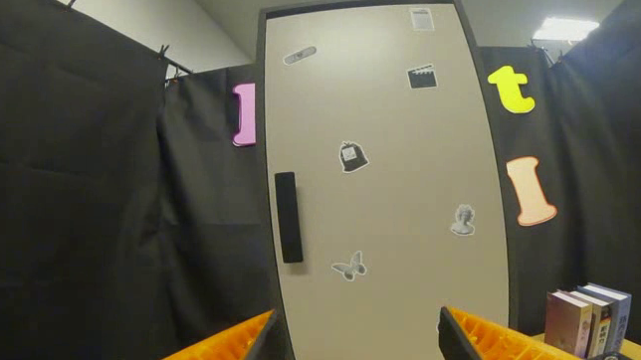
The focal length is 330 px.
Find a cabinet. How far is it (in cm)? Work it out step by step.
Position in the image: (381, 203)
Opposite edges: (271, 219), (501, 195)
Apparent size = sqrt((501 - 271)^2 + (219 - 195)^2) = 231 px
Real size: about 34.8 cm
Depth = focal length * real size / apparent size = 330 * 34.8 / 231 = 49.7 cm
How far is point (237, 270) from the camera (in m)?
1.13
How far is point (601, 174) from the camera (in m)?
0.95
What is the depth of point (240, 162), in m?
1.23
